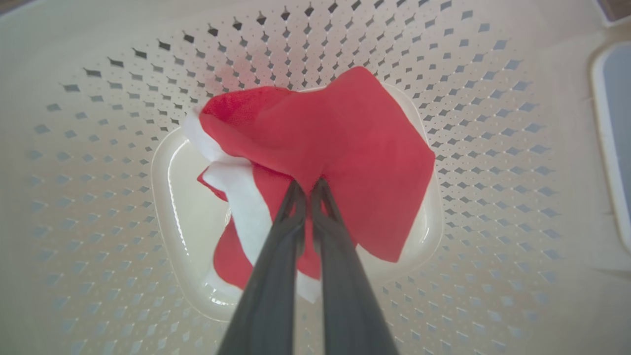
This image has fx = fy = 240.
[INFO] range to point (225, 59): 15.7 cm
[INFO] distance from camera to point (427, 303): 20.1 cm
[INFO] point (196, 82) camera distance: 17.1 cm
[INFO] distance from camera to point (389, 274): 24.2 cm
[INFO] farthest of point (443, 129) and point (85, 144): Point (443, 129)
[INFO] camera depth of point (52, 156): 12.3 cm
